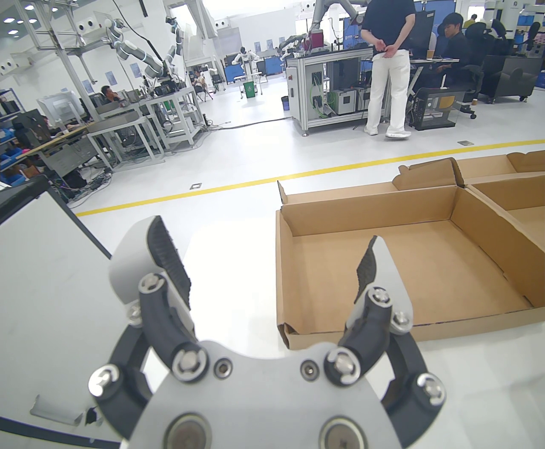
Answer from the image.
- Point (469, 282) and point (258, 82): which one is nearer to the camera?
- Point (469, 282).
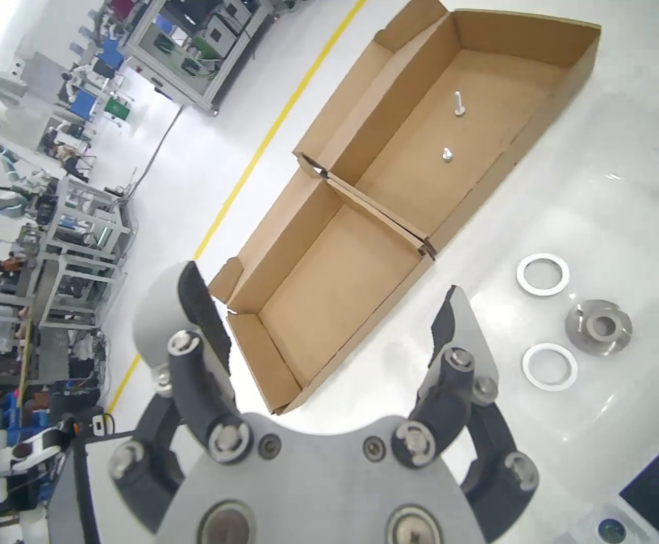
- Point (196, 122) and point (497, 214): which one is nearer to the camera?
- Point (497, 214).
